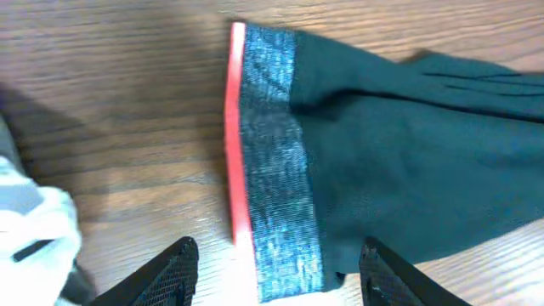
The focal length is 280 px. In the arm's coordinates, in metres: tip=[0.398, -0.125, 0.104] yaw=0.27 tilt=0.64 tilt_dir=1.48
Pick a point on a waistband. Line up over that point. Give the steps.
Waistband: pixel (276, 153)
Spot straight below the gripper: (238, 223)
Gap right in the image ≈ 0.026 m
Gap up in the image ≈ 0.047 m
Image right, in the arm's axes = (cos(yaw), sin(yaw)) = (cos(0.27), sin(0.27)) = (0.964, 0.267)
Image up, in the arm's axes = (-sin(yaw), cos(yaw)) = (-0.267, 0.964)
Move = gap right * image right + gap up * image up = 0.026 * (0.964, 0.267) + 0.047 * (-0.267, 0.964) = (0.013, 0.052) m
Goal = tip + move = (0.398, -0.125) + (0.013, 0.052) = (0.411, -0.073) m
Distance to move = sqrt(0.013^2 + 0.052^2) = 0.054 m
Lined up before the move (within 0.02 m)? 0.054 >= 0.02, so no
